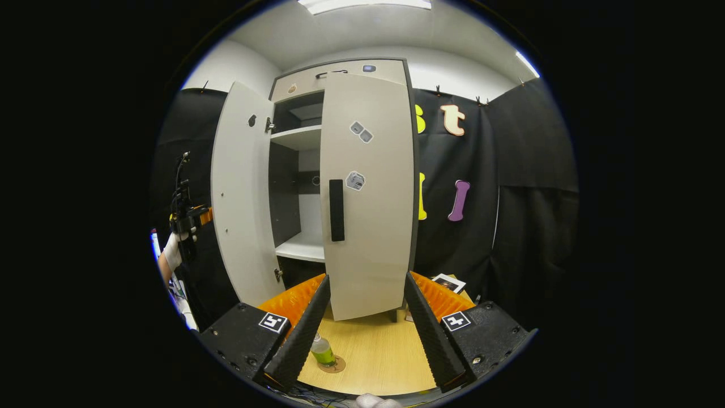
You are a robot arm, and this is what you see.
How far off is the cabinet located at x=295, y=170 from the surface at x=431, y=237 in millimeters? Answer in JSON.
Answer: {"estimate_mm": 869}
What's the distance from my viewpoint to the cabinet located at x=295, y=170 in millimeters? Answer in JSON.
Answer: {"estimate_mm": 730}
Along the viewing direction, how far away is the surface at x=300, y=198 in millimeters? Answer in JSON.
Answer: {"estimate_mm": 813}
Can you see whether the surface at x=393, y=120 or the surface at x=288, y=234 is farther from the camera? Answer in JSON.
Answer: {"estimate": "surface at x=288, y=234"}
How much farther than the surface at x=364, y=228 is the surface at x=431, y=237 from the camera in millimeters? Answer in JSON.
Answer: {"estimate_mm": 551}
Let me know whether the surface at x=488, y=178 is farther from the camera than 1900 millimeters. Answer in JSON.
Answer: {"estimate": false}
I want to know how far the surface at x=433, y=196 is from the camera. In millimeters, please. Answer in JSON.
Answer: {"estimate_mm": 925}
